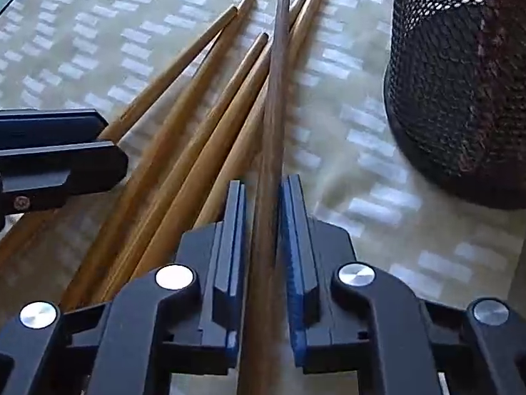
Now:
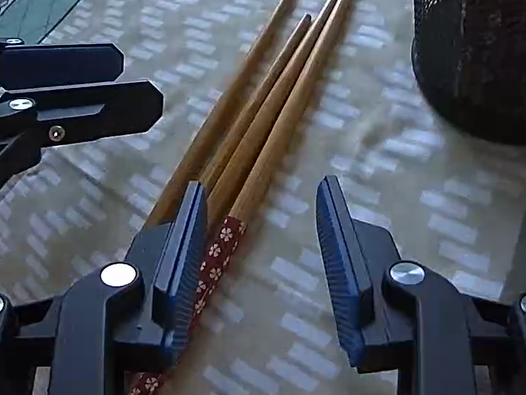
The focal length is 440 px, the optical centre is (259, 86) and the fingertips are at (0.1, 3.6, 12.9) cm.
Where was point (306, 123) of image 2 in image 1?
[256, 172]
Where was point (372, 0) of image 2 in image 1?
[338, 16]
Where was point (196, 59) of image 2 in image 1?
[131, 82]
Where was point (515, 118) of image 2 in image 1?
[506, 179]
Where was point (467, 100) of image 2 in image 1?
[450, 154]
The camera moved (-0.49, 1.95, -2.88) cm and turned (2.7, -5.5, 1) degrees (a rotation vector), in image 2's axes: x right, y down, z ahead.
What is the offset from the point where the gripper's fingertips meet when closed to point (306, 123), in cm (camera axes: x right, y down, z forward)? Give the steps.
Same point in image 1: (256, 172)
Lens distortion: small
Corrected for the turn = (256, 172) rotated by (-2.7, 5.5, -1) degrees = (300, 194)
Disparity in y = 194 − 123 = 71 px
Pixels from centre = 194 − 86 = 108 px
Depth = (focal length × move down − pixels from centre × move ahead) ÷ disparity = (440 × 1.95 − 108 × (-2.88)) ÷ 71 = (858 − (-311.04)) ÷ 71 = 1169.04 ÷ 71 = 16.5 cm
Right of the camera = (x − centre x) × depth ÷ focal length = (306 − 259) × 16.5 ÷ 440 = 1.8 cm
Down from the camera = (y − centre y) × depth ÷ focal length = (123 − 86) × 16.5 ÷ 440 = 1.4 cm
From the fingertips = (right, down, depth) − fingertips = (1.8, 1.4, 16.5) − (0.1, 3.6, 12.9) = (1.7, -2.2, 3.6) cm
Would closing now pinch that exact spot? no
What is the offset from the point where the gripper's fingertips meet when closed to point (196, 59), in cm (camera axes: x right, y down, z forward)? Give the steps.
Same point in image 1: (131, 82)
Lens distortion: small
Corrected for the turn = (131, 82) rotated by (-2.7, 5.5, -1) degrees = (176, 104)
Disparity in y = 104 − 59 = 45 px
Pixels from centre = 104 − 86 = 18 px
Depth = (focal length × move down − pixels from centre × move ahead) ÷ disparity = (440 × 1.95 − 18 × (-2.88)) ÷ 45 = (858 − (-51.84)) ÷ 45 = 909.84 ÷ 45 = 20.2 cm
Right of the camera = (x − centre x) × depth ÷ focal length = (196 − 259) × 20.2 ÷ 440 = -2.9 cm
Down from the camera = (y − centre y) × depth ÷ focal length = (59 − 86) × 20.2 ÷ 440 = -1.2 cm
From the fingertips = (right, down, depth) − fingertips = (-2.9, -1.2, 20.2) − (0.1, 3.6, 12.9) = (-3.0, -4.8, 7.3) cm
Would closing now pinch that exact spot? no
